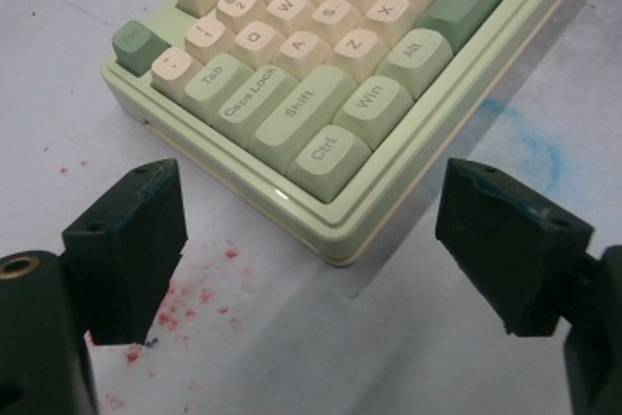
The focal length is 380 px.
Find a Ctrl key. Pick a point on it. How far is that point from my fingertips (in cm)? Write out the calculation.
Where the fingertips would meet: at (308, 191), depth ≈ 10.8 cm
Ctrl key: at (336, 153), depth ≈ 11.4 cm
Forward = object depth − fingertip depth = 11.4 − 10.8 = 0.6 cm
Right of the fingertips ≈ 0.9 cm
Down from the fingertips ≈ -1.2 cm
Distance = √(forward² + right² + down²) = √(0.6² + 0.9² + (-1.2)²) = 1.6 cm
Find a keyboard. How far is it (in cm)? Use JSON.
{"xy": [313, 95], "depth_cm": 12.6}
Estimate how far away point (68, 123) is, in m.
0.20
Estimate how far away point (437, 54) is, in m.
0.12
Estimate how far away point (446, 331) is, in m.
0.11
